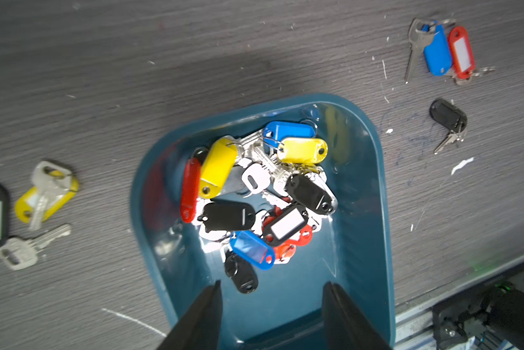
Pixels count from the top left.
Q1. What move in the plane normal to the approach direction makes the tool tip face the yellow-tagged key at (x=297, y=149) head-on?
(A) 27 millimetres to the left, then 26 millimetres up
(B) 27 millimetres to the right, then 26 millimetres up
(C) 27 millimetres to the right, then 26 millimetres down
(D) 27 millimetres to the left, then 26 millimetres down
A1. (B) 27 millimetres to the right, then 26 millimetres up

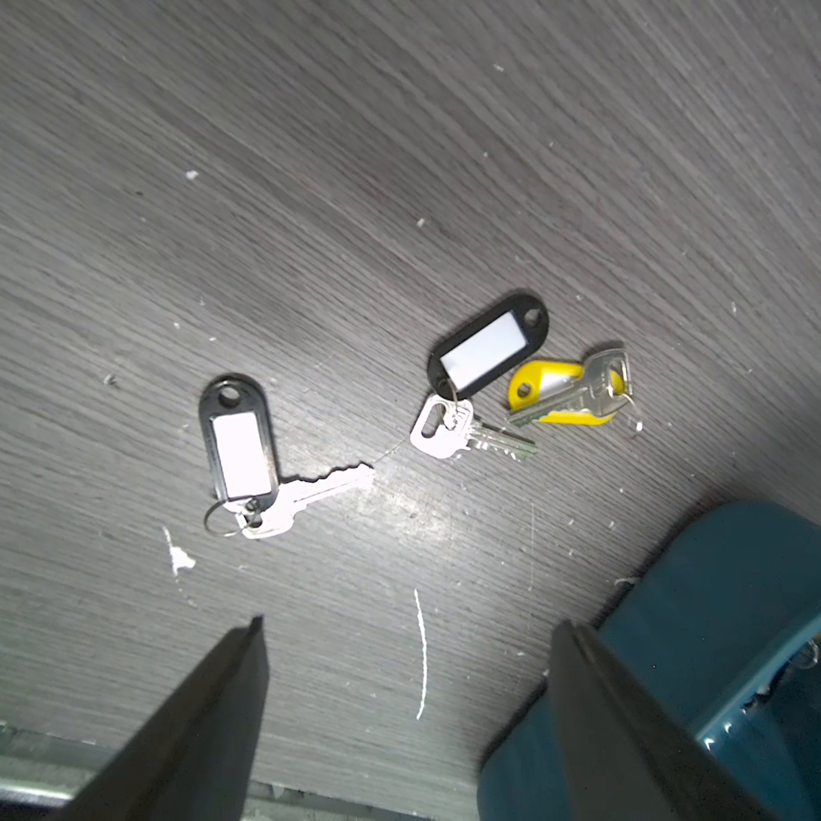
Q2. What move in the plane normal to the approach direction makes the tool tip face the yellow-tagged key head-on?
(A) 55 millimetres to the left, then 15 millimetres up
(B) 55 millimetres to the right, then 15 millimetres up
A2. (B) 55 millimetres to the right, then 15 millimetres up

